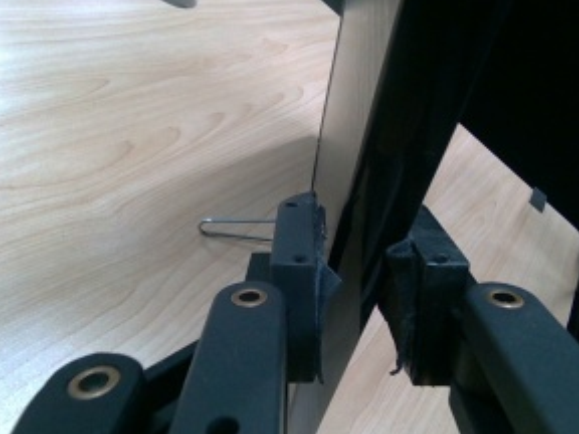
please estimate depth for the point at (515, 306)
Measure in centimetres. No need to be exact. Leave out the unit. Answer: 7
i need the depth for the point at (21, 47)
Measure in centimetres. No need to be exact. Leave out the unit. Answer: 32
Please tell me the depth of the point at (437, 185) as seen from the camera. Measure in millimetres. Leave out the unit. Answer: 456
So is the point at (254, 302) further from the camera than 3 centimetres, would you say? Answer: yes
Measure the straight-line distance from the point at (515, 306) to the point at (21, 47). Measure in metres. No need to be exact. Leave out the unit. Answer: 0.37
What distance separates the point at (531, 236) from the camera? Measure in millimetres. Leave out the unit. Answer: 478
